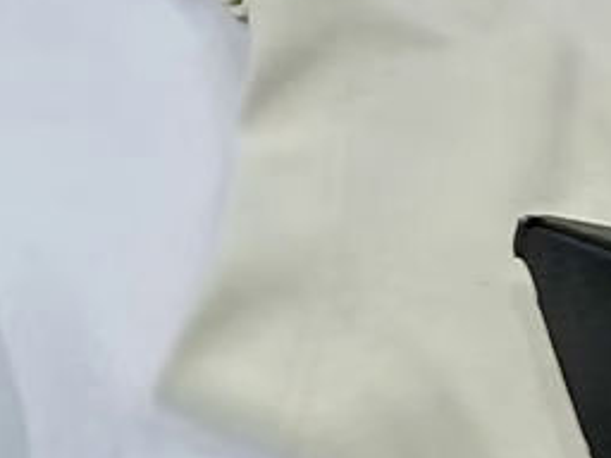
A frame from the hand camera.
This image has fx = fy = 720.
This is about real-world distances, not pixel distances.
What distance separates pixel x=454, y=51 from pixel x=383, y=359? Tell me briefly.
Approximately 7.0 cm.
Does the camera see pixel x=600, y=308 from a shorter distance than pixel x=363, y=46? True or false?
true
depth of pixel x=454, y=51 relative to pixel x=602, y=320, how much more
Tell me briefly.
Just about 7.1 cm.
